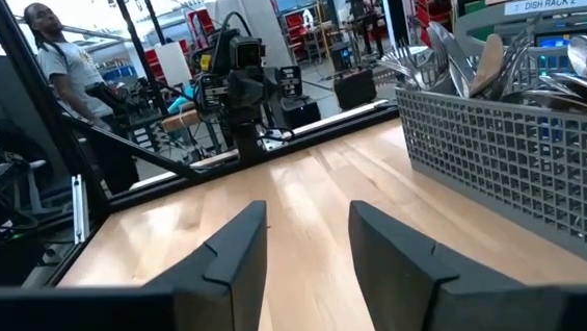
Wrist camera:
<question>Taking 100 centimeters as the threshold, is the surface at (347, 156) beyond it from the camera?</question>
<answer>no</answer>
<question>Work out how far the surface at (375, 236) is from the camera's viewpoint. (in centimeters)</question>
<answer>8 centimeters</answer>
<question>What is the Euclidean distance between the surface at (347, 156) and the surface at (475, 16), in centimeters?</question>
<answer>31 centimeters</answer>
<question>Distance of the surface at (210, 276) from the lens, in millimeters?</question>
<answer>60 millimeters</answer>
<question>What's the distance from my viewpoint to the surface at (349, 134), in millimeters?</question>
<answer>787 millimeters</answer>
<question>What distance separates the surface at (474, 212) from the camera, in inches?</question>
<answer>15 inches</answer>
